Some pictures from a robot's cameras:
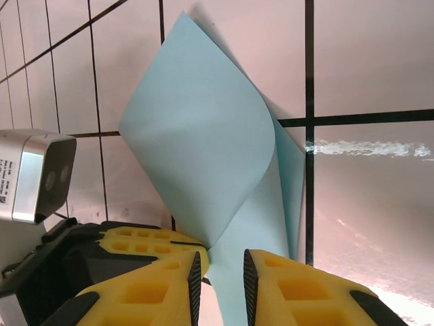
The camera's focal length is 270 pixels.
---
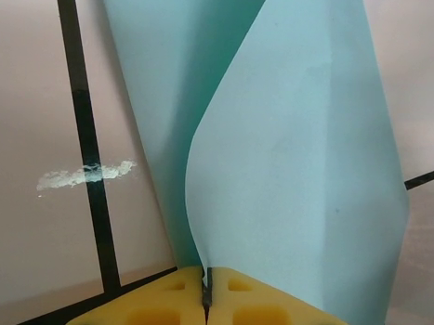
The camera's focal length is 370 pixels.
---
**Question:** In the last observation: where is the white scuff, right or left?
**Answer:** left

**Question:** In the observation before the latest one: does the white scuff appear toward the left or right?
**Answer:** right

